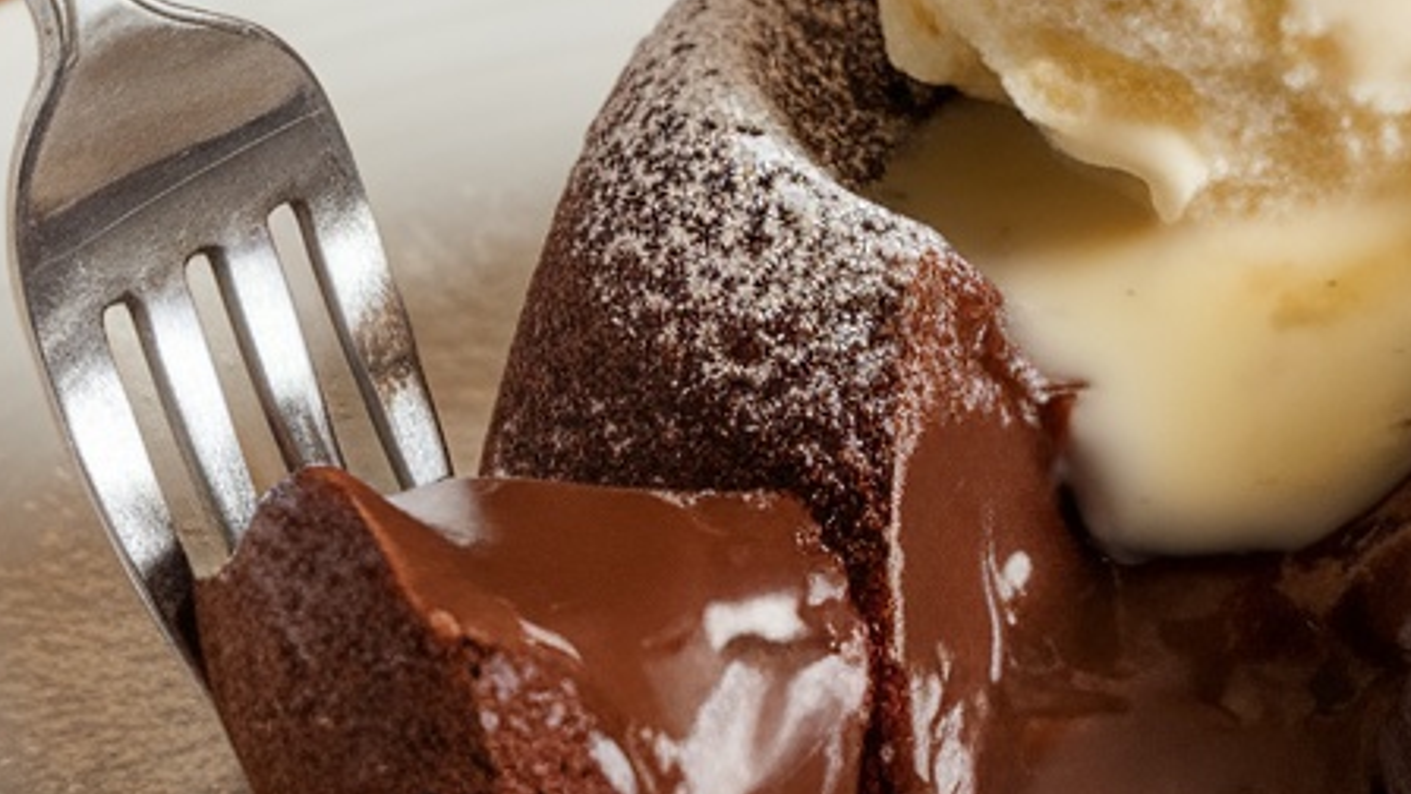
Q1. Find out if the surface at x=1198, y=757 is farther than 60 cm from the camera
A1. No

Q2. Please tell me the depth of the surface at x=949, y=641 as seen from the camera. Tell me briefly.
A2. It's 37 cm away.

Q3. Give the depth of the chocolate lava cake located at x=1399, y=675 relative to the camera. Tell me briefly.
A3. About 38 cm.

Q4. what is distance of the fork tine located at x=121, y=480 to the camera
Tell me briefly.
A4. 38 cm.

